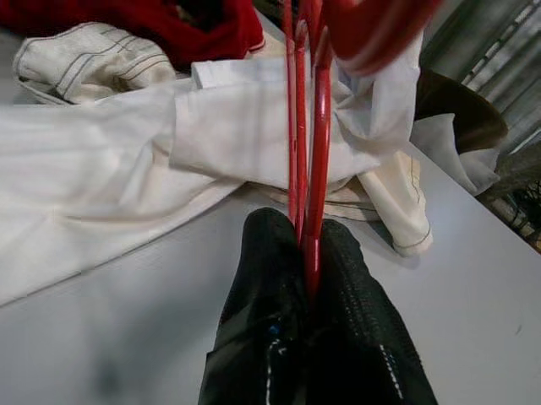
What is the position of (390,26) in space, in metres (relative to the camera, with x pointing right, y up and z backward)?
(0.018, 0.026, -0.051)

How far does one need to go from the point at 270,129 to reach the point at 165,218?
102 mm

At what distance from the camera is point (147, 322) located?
0.18 m

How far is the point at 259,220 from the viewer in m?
0.08

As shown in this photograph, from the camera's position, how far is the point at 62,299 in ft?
0.55

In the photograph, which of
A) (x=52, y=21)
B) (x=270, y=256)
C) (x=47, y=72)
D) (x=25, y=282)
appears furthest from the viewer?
(x=52, y=21)

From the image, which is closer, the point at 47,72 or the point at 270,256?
the point at 270,256

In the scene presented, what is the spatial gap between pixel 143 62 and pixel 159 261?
5.72 inches

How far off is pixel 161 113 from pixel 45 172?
0.08 meters

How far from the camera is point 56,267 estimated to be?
17.4 cm

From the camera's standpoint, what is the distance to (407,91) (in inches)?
10.34

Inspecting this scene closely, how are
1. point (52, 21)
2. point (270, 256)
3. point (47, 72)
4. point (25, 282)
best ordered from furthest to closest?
point (52, 21)
point (47, 72)
point (25, 282)
point (270, 256)

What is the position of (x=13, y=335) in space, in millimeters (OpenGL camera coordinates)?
(-110, -59, -148)

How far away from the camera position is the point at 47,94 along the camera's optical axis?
0.745ft

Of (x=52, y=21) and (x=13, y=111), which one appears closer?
(x=13, y=111)

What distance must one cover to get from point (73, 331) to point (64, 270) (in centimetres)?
3.3

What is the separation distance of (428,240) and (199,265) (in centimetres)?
23.1

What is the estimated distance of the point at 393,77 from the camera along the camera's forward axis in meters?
0.26

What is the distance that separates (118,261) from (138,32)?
8.52 inches

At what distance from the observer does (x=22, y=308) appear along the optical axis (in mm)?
157

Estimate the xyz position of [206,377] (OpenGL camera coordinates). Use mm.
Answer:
(-11, -32, -62)

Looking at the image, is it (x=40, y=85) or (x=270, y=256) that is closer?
(x=270, y=256)

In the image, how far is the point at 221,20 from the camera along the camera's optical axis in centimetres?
33.1
